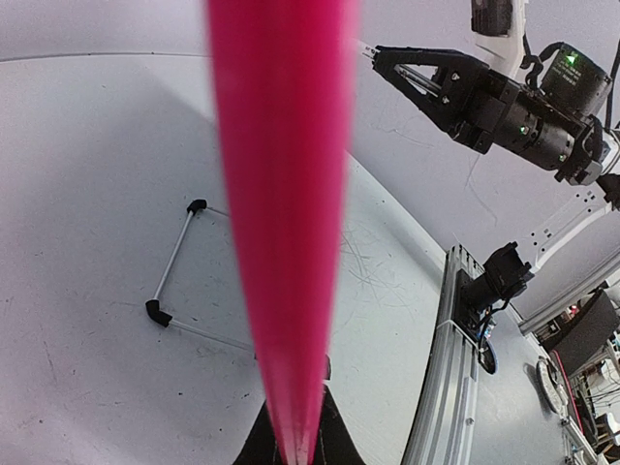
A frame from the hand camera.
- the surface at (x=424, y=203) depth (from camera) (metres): 0.74
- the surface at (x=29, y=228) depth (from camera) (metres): 0.22
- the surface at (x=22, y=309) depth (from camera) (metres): 0.18
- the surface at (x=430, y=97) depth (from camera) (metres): 0.24
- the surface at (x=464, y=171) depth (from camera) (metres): 0.67
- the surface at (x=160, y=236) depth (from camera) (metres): 0.31
